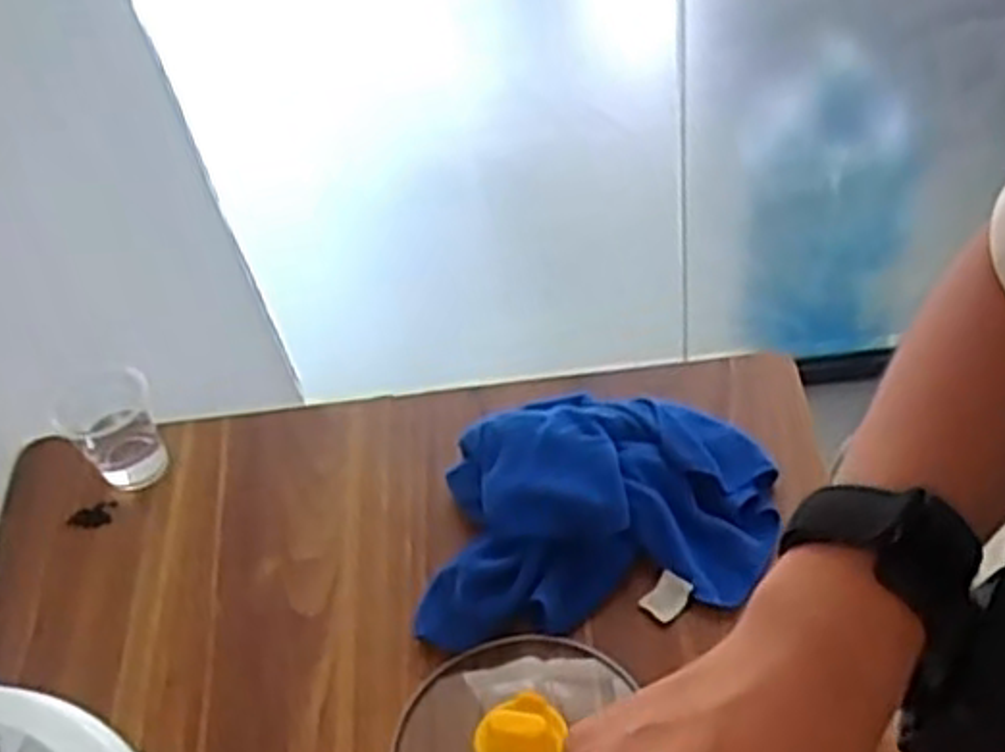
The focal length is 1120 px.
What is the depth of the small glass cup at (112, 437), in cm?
84.4
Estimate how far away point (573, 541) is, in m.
0.73
